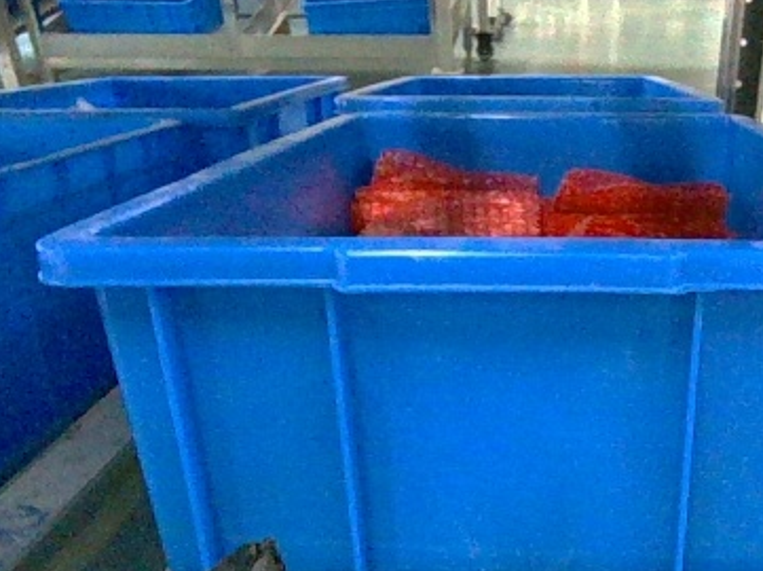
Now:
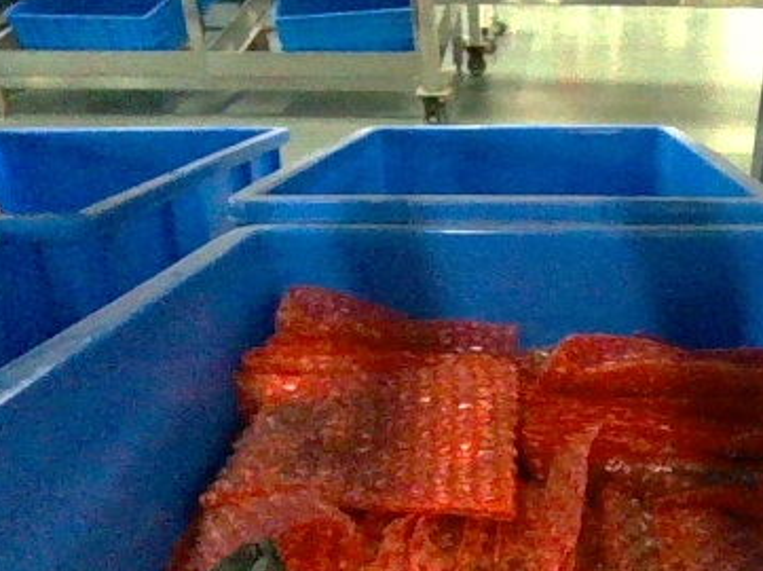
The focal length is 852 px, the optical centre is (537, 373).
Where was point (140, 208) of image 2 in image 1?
[262, 112]
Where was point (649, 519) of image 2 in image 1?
hidden
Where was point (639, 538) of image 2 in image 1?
hidden
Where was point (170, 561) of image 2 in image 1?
hidden
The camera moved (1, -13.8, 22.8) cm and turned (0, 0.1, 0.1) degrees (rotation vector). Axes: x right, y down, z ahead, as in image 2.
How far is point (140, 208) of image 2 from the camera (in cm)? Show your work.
In image 1: (262, 112)
Lens distortion: small
Without the rotation = (262, 112) rotated by (0, -0.1, -0.1) degrees = (260, 112)
Shift in x = 260 - 140 = 120 px
Pixels from centre = 260 - 537 = -277 px
Depth = (focal length * move right - pixels from centre * move ahead) / shift = (852 * 1 - (-277) * 22.8) / 120 = (852 - (-6315.6)) / 120 = 7167.6 / 120 = 59.7 cm
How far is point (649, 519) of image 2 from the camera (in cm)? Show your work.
In image 1: hidden, so can't triangulate
Estimated depth ~ 38.9 cm
